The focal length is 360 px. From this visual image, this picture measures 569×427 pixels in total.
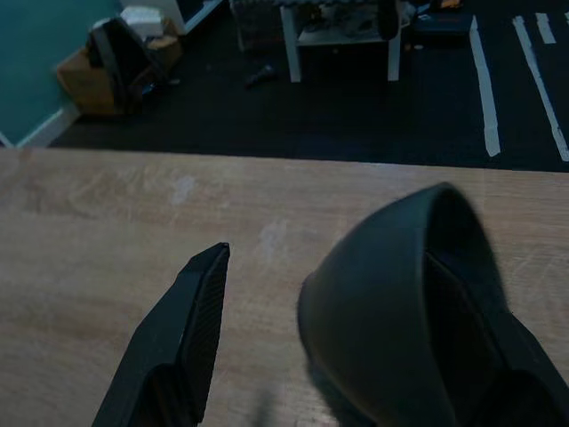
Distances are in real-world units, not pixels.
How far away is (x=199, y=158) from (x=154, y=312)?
0.728ft

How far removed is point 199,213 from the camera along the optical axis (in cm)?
24.4

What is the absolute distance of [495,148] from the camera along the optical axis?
114.1 cm

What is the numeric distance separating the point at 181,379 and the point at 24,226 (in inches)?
10.23

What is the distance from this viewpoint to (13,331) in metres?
0.206

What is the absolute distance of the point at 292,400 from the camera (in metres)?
0.160

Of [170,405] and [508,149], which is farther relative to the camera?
[508,149]

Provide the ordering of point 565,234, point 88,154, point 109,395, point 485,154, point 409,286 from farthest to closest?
point 485,154 → point 88,154 → point 565,234 → point 409,286 → point 109,395

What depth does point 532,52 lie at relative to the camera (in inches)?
57.79

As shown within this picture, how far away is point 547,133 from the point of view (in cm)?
115.5

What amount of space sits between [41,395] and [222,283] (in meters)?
0.151

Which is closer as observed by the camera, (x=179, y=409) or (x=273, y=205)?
(x=179, y=409)

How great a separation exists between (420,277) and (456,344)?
17 mm

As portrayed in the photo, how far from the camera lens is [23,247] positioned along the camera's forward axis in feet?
0.816

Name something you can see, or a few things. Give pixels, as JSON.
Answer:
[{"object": "dark grey bowl", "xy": [391, 303]}]

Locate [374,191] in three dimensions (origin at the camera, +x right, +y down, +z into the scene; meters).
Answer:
(0.059, -0.012, 0.237)

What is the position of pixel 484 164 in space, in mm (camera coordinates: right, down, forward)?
(615, -140, 1098)

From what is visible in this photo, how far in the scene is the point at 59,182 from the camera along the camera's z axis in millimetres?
289
